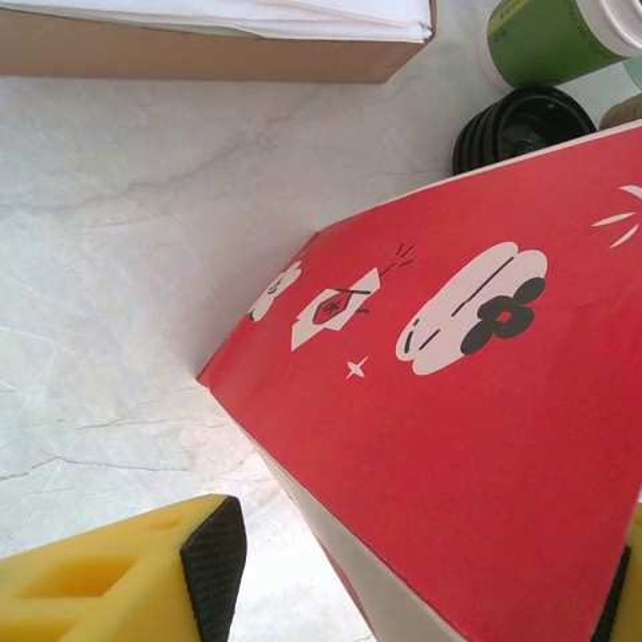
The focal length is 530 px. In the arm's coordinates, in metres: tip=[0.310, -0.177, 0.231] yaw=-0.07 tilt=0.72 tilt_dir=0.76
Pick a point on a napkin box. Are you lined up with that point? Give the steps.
Napkin box: at (24, 43)
Going straight down, the gripper lands at: (193, 410)
Gap right in the image ≈ -0.075 m
Gap up in the image ≈ 0.157 m
Image right, in the arm's axes = (cos(yaw), sin(yaw)) = (cos(-0.07), sin(-0.07)) = (0.998, -0.070)
Image up, in the arm's axes = (-sin(yaw), cos(yaw)) = (0.070, 0.998)
Move = gap right × image right + gap up × image up = -0.075 × (0.998, -0.070) + 0.157 × (0.070, 0.998) = (-0.064, 0.162) m
Goal = tip + move = (0.310, -0.177) + (-0.064, 0.162) = (0.246, -0.015) m
Distance to move = √((-0.064)² + 0.162²) = 0.174 m
Lined up (within 0.02 m)? 0.174 ≥ 0.02, so no
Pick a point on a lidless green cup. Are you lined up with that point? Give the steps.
Lidless green cup: at (542, 40)
Going straight down, the gripper lands at: (193, 410)
Gap right in the image ≈ 0.186 m
Gap up in the image ≈ 0.221 m
Image right, in the arm's axes = (cos(yaw), sin(yaw)) = (cos(-0.07), sin(-0.07)) = (0.998, -0.070)
Image up, in the arm's axes = (-sin(yaw), cos(yaw)) = (0.070, 0.998)
Move = gap right × image right + gap up × image up = 0.186 × (0.998, -0.070) + 0.221 × (0.070, 0.998) = (0.201, 0.208) m
Goal = tip + move = (0.310, -0.177) + (0.201, 0.208) = (0.511, 0.031) m
Distance to move = √(0.201² + 0.208²) = 0.289 m
Lined up (within 0.02 m)? 0.289 ≥ 0.02, so no
